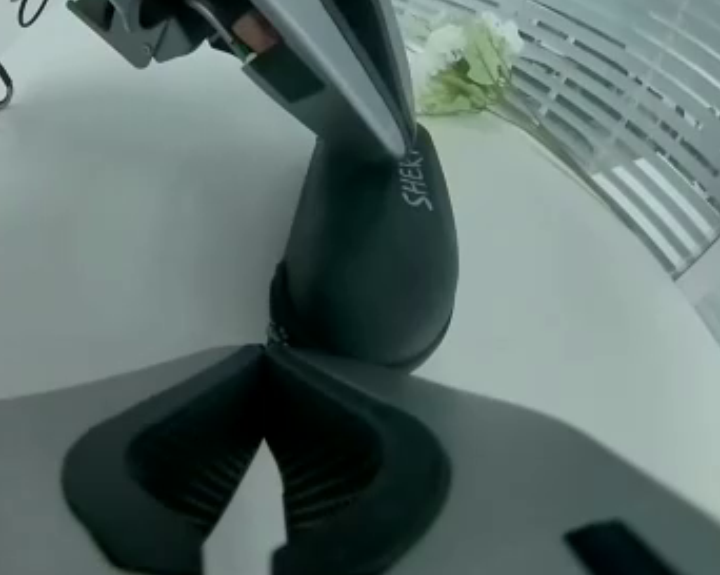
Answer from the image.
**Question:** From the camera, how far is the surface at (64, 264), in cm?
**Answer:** 10.5 centimetres

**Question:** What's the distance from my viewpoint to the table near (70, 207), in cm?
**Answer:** 11.7 centimetres

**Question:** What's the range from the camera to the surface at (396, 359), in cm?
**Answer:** 10.6 centimetres

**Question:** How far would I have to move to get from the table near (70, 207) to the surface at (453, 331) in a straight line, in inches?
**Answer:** 8.1 inches

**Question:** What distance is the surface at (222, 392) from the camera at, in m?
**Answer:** 0.084 metres

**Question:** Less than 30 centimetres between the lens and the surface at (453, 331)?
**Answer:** Yes

